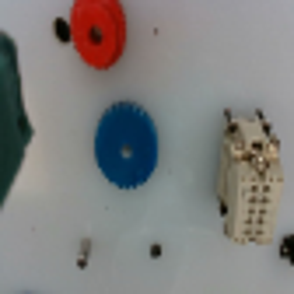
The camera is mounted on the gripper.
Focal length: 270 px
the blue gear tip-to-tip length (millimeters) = 85
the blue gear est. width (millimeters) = 59
